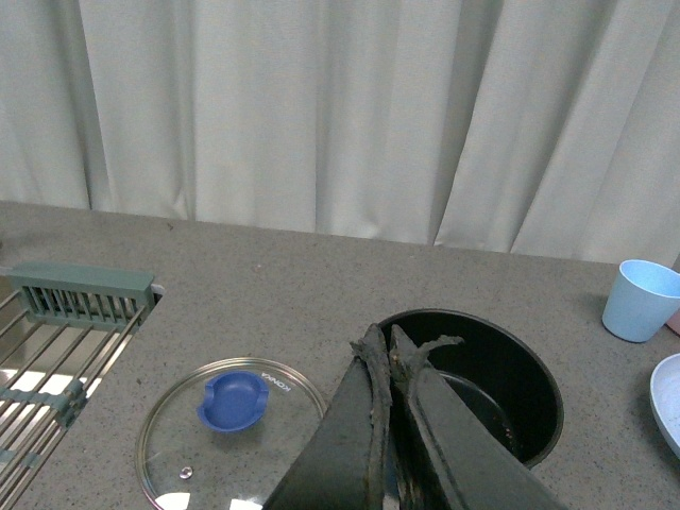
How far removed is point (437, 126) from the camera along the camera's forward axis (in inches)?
22.75

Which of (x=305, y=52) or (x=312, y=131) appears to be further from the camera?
(x=312, y=131)

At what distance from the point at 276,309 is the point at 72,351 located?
0.273m

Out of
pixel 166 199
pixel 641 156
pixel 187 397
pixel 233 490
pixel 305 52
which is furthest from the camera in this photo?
pixel 166 199

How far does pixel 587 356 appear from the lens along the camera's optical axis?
505 mm

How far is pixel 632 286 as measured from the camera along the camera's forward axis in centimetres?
49.6

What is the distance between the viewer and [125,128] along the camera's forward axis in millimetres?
623

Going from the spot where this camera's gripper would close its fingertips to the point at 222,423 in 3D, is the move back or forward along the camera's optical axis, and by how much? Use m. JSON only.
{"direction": "forward", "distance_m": 0.237}

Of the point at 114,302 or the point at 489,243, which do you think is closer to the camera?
the point at 114,302

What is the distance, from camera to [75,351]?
549 millimetres

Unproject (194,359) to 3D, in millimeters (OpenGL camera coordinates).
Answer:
(-157, -106, -458)

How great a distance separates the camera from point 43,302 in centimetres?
59.5

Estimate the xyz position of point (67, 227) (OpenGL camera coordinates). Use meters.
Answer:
(-0.435, 0.054, -0.672)

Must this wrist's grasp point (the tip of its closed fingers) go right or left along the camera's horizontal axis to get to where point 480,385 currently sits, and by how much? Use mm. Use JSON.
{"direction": "right", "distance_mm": 134}

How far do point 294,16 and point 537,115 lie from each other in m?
0.347

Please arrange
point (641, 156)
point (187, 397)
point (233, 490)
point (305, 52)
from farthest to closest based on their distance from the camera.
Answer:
point (641, 156), point (305, 52), point (187, 397), point (233, 490)

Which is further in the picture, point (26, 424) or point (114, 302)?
point (114, 302)

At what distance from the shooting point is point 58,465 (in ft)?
1.153

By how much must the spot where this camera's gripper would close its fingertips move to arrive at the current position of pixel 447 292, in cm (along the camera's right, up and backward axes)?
(14.0, -2.4, -48.8)

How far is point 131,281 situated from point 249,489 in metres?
0.339

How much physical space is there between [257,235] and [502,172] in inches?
15.09

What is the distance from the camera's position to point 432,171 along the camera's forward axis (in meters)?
0.616

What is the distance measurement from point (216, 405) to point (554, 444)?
0.263 m

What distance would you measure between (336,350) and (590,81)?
0.456m

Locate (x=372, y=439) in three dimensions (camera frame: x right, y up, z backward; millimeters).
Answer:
(5, -27, -65)

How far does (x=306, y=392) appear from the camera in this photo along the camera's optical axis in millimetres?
427

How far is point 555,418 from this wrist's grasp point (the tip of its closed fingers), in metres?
0.296
